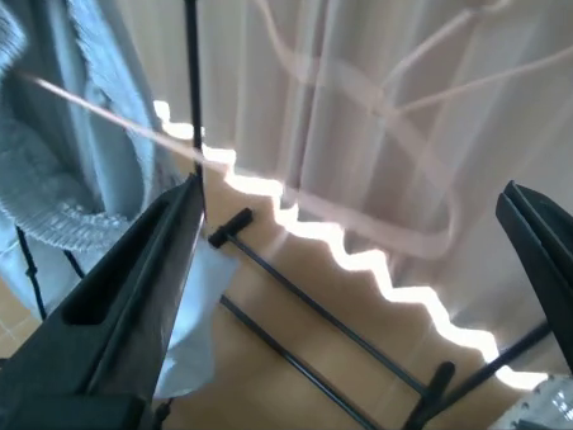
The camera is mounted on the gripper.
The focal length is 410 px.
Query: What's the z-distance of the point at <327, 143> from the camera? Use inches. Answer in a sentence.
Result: The z-distance from the camera to the point at <327, 143> is 39.8 in.
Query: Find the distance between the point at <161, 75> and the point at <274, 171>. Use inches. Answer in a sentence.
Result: The point at <274, 171> lies at a distance from the point at <161, 75> of about 17.9 in.
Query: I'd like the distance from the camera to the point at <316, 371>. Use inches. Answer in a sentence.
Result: The distance from the camera to the point at <316, 371> is 40.5 in.
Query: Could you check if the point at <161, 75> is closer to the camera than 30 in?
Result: no
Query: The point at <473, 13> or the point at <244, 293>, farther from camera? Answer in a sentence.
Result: Of the point at <473, 13> and the point at <244, 293>, the camera is farther from the point at <244, 293>.
